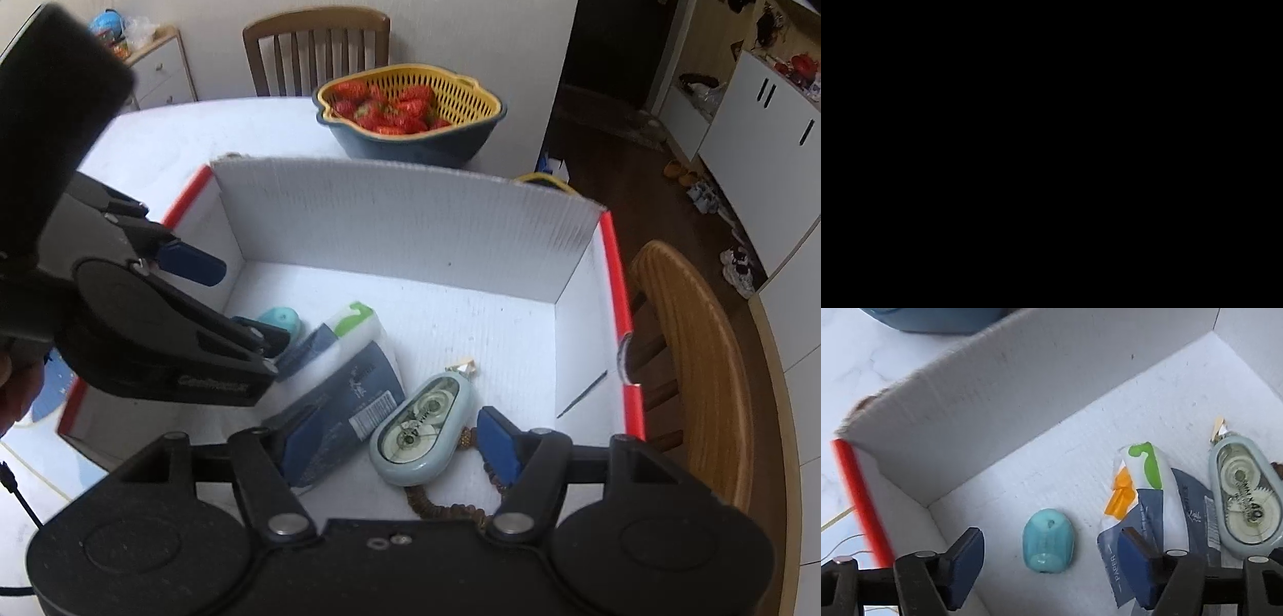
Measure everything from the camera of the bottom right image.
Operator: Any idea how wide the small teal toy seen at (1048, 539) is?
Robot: Maybe 3.1 cm.
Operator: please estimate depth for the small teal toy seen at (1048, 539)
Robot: Looks like 21.0 cm.
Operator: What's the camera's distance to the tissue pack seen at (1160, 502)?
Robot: Around 17.9 cm.
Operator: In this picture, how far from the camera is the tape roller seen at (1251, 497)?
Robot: 20.3 cm or so.
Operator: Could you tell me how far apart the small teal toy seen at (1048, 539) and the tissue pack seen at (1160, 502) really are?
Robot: Just about 6.8 cm.
